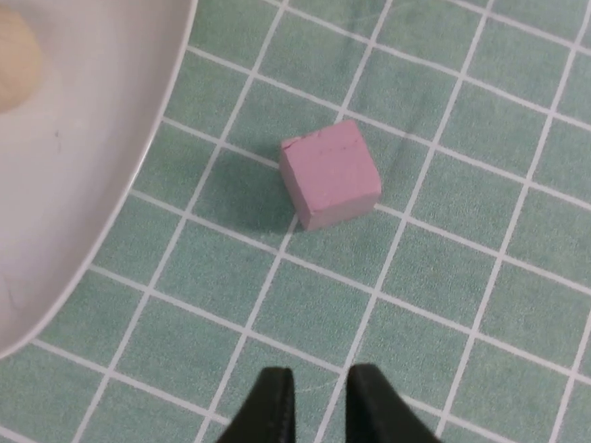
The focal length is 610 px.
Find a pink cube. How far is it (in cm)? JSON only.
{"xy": [329, 171], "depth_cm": 26.6}
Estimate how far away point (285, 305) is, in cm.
29.0
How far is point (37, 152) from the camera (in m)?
0.292
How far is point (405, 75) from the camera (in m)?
0.319
